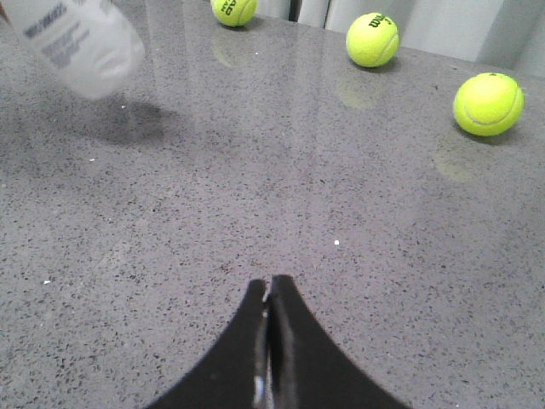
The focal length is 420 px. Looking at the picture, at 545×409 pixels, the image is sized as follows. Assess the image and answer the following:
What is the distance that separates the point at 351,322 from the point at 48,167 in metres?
0.285

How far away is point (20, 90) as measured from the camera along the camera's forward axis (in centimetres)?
45.7

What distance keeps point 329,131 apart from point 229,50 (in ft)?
0.715

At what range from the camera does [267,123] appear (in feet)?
1.479

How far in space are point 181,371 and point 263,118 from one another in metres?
0.283

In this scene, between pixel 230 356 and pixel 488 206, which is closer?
pixel 230 356

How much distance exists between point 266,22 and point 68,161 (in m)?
0.410

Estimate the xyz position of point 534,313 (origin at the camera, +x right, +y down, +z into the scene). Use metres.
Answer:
(0.188, 0.084, 0.300)

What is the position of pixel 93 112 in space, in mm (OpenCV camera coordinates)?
(-183, -85, 438)

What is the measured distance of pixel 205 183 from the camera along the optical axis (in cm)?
37.2

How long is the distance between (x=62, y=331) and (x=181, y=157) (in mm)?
187

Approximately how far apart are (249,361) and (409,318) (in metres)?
0.242

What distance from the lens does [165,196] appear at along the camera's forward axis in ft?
1.169

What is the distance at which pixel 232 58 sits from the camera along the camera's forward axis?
0.560 meters

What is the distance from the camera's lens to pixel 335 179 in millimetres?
391

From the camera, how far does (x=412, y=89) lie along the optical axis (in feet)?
1.758

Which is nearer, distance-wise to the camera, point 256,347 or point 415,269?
point 256,347

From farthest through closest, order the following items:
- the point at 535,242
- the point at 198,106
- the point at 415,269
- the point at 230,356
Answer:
1. the point at 198,106
2. the point at 535,242
3. the point at 415,269
4. the point at 230,356

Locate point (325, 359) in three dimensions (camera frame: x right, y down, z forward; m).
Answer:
(0.010, 0.029, 0.075)

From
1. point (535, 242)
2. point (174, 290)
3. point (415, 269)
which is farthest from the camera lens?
point (535, 242)

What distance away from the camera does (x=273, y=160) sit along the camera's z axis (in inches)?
15.96

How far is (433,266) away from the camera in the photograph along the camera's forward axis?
323 mm
